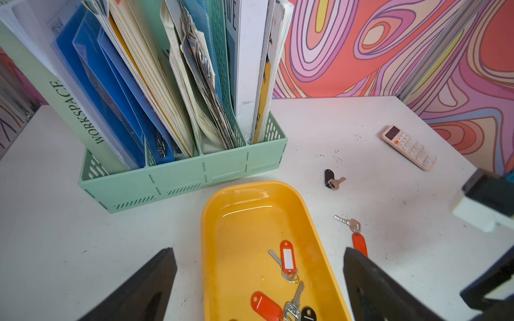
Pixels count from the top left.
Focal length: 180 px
whats the distance gripper tips -> the red-tagged key at (286, 246)
A) 34.6 inches B) 66.5 inches C) 18.0 inches D) 9.4 inches

D

